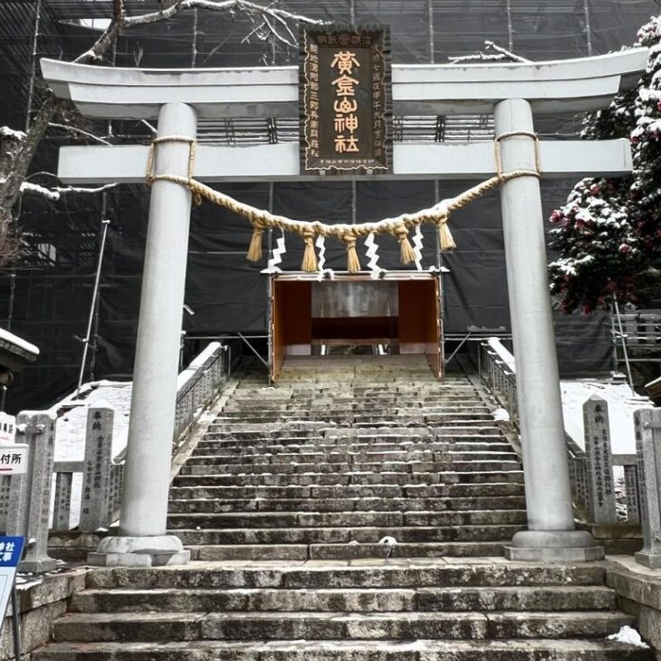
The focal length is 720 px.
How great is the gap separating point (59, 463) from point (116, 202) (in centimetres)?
955

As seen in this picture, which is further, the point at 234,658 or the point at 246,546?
the point at 246,546

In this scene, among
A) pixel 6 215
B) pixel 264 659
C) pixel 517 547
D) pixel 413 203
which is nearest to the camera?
pixel 264 659

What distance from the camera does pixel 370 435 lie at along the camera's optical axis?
1045 cm

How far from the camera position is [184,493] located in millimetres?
8781

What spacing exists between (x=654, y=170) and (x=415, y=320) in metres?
9.85

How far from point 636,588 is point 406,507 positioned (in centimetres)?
324

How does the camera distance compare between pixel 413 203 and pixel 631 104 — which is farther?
pixel 413 203

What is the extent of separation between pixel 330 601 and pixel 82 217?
41.6ft

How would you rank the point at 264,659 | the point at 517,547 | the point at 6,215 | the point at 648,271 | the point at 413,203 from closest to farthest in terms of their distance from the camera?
the point at 264,659
the point at 517,547
the point at 648,271
the point at 6,215
the point at 413,203

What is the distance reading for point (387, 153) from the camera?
741 centimetres

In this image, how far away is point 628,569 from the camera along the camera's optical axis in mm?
5953

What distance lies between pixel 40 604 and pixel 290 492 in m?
3.93

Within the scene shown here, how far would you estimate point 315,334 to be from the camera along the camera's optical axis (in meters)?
18.6

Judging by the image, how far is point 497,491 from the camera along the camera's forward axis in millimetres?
8802

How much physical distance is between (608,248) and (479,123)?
19.1ft

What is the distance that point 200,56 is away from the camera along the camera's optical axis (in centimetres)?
1649

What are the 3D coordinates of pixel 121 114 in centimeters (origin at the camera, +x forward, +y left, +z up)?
(769, 230, 238)

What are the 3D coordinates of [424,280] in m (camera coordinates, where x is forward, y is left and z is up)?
(16.28, -2.12, 1.13)

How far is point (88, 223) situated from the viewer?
634 inches

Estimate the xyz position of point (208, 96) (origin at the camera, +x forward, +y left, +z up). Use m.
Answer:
(7.44, 1.29, 2.48)

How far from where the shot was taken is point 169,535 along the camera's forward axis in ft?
22.3

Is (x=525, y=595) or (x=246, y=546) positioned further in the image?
(x=246, y=546)
